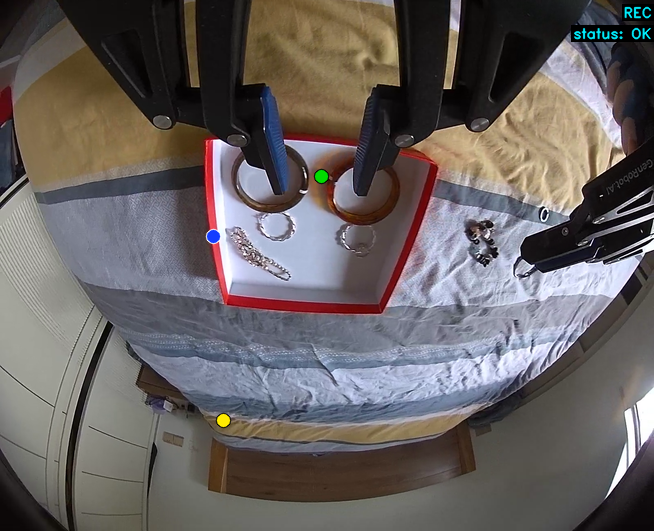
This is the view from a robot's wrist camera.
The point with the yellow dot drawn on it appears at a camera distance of 99.7 cm.
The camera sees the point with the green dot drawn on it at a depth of 24.0 cm.
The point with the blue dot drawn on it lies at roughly 24.0 cm from the camera.
